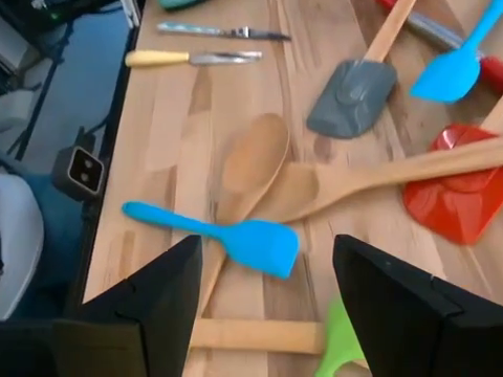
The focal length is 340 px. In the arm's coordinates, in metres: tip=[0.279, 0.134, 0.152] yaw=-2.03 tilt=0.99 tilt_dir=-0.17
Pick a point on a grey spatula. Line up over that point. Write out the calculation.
Grey spatula: pixel (351, 94)
Where the gripper would land: (351, 331)
Error right in the image ≈ 0.036 m
Error up in the image ≈ 0.205 m
Image right, in the arm's axes = (cos(yaw), sin(yaw)) = (cos(-2.03), sin(-2.03)) = (-0.443, -0.896)
Image up, in the arm's axes = (-sin(yaw), cos(yaw)) = (0.896, -0.443)
Move = error right * image right + error up * image up = 0.036 * (-0.443, -0.896) + 0.205 * (0.896, -0.443) = (0.168, -0.123) m
Goal = tip + move = (0.279, 0.134) + (0.168, -0.123) = (0.447, 0.011) m
Length of the move = sqrt(0.168^2 + (-0.123)^2) = 0.208 m
Lined up before the move (within 0.02 m)? 0.208 >= 0.02, so no
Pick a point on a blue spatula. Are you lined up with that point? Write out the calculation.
Blue spatula: pixel (225, 236)
Where the gripper would land: (351, 331)
Error right in the image ≈ -0.086 m
Error up in the image ≈ 0.076 m
Image right, in the arm's axes = (cos(yaw), sin(yaw)) = (cos(-2.03), sin(-2.03)) = (-0.443, -0.896)
Image up, in the arm's axes = (-sin(yaw), cos(yaw)) = (0.896, -0.443)
Move = error right * image right + error up * image up = -0.086 * (-0.443, -0.896) + 0.076 * (0.896, -0.443) = (0.106, 0.043) m
Goal = tip + move = (0.279, 0.134) + (0.106, 0.043) = (0.385, 0.177) m
Length of the move = sqrt(0.106^2 + 0.043^2) = 0.114 m
Lined up (within 0.02 m)? 0.114 >= 0.02, so no
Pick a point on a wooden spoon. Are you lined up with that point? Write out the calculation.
Wooden spoon: pixel (248, 167)
Where the gripper would land: (351, 331)
Error right in the image ≈ -0.068 m
Error up in the image ≈ 0.146 m
Image right, in the arm's axes = (cos(yaw), sin(yaw)) = (cos(-2.03), sin(-2.03)) = (-0.443, -0.896)
Image up, in the arm's axes = (-sin(yaw), cos(yaw)) = (0.896, -0.443)
Move = error right * image right + error up * image up = -0.068 * (-0.443, -0.896) + 0.146 * (0.896, -0.443) = (0.161, -0.004) m
Goal = tip + move = (0.279, 0.134) + (0.161, -0.004) = (0.440, 0.130) m
Length of the move = sqrt(0.161^2 + (-0.004)^2) = 0.161 m
Lined up (within 0.02 m)? 0.161 >= 0.02, so no
